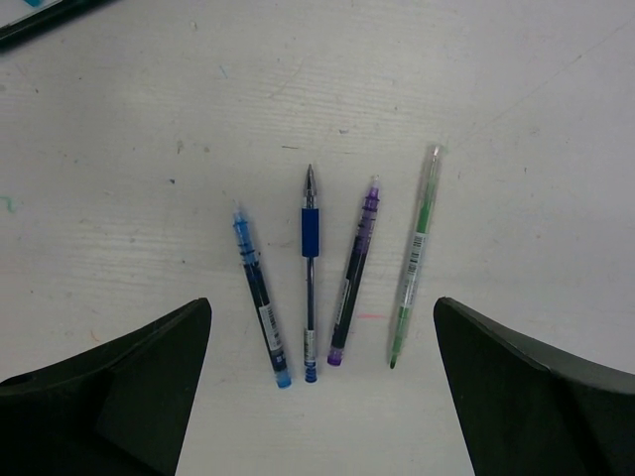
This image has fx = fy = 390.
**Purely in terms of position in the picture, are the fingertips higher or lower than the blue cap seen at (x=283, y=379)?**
higher

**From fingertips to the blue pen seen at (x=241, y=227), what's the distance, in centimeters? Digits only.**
9.8

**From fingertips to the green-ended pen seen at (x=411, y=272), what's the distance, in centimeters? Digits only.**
10.7

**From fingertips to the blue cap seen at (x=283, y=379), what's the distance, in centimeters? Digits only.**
12.5

